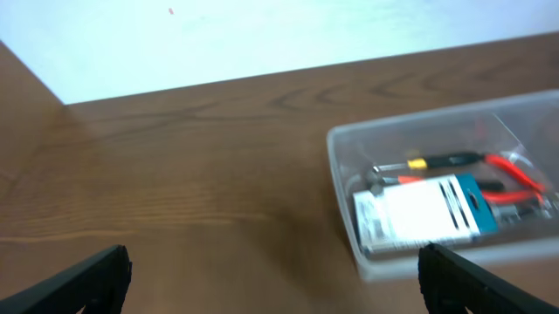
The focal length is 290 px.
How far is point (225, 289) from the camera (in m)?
0.367
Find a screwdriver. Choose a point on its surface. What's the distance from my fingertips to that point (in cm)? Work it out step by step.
Where the fingertips would meet: pixel (278, 257), depth ≈ 9.5 cm
Screwdriver: pixel (463, 158), depth ≈ 42.1 cm
Ahead = object depth - fingertip depth = 42.1 - 9.5 = 32.6 cm
Right of the fingertips ≈ 27.2 cm
Down from the fingertips ≈ -3.2 cm
Total distance = √(ahead² + right² + down²) = √(32.6² + 27.2² + (-3.2)²) = 42.6 cm
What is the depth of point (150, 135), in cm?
56.4
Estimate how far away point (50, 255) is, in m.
0.431
